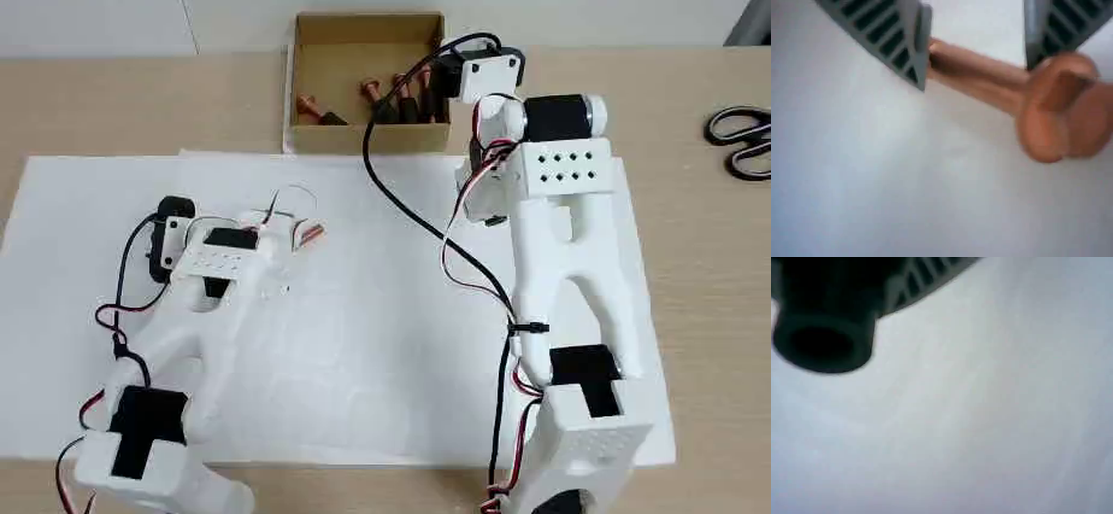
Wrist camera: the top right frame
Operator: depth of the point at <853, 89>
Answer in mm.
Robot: about 105 millimeters
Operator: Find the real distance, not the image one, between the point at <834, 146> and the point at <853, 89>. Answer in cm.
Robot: about 3 centimeters
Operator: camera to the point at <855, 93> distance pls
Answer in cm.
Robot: about 10 centimeters
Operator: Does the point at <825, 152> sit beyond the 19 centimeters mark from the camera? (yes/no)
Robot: no
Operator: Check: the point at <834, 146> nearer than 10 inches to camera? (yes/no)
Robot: yes
